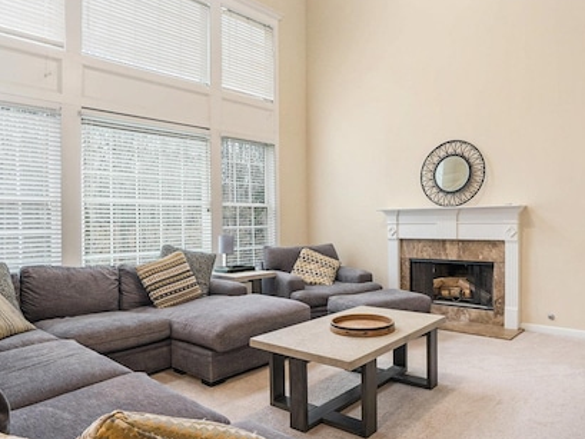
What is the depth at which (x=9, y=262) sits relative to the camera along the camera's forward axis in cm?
377

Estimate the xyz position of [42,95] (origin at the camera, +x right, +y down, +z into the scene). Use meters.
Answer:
(-2.13, -1.07, 3.88)

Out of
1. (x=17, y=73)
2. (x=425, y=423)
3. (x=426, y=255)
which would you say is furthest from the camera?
(x=426, y=255)

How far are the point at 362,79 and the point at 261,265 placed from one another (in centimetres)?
274

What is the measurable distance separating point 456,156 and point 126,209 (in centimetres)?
356

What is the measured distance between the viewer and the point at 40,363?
231cm

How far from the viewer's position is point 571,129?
405 cm

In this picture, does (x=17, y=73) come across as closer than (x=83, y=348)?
No

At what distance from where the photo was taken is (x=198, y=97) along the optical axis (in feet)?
16.3

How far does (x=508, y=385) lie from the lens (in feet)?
9.71

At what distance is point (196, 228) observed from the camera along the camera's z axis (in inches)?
198

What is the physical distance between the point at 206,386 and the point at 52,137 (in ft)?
8.39

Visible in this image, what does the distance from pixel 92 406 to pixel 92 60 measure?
3382 millimetres

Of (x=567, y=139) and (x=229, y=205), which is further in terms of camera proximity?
(x=229, y=205)

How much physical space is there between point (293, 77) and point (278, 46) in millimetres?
474

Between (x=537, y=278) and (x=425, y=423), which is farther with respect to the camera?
(x=537, y=278)

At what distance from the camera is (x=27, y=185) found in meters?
3.84

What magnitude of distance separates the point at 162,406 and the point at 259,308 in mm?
1708

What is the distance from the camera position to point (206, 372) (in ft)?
10.3

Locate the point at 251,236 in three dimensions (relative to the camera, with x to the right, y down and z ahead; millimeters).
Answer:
(-513, 215, 5593)

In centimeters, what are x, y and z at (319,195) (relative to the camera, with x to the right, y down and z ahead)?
(40, -34, 613)

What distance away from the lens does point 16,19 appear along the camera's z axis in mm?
3781

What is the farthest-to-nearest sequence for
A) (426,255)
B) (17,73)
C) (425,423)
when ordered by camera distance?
(426,255) → (17,73) → (425,423)
